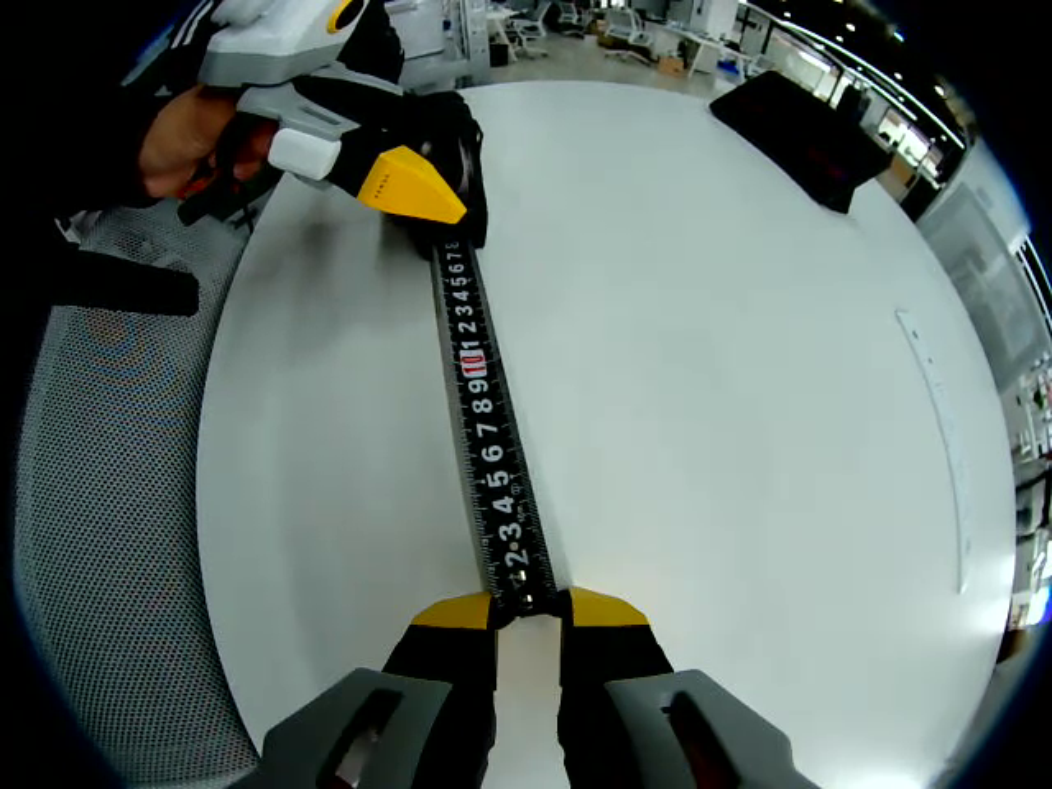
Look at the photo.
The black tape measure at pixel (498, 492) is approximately 2.2 centimeters in width.
